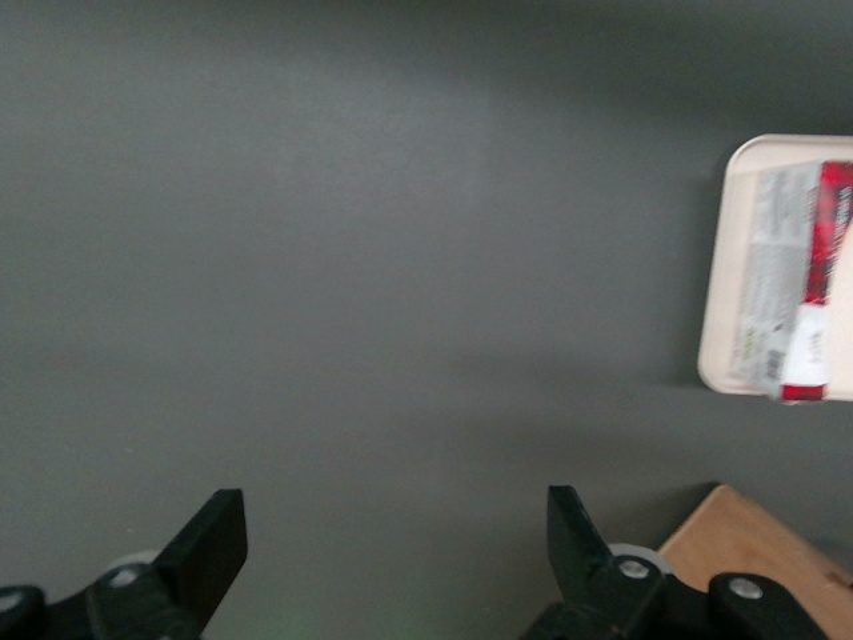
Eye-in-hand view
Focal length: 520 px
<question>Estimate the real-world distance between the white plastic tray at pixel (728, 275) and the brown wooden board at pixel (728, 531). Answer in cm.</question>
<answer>Around 26.7cm, point to point.</answer>
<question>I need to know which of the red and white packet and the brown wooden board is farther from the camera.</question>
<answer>That's the brown wooden board.</answer>
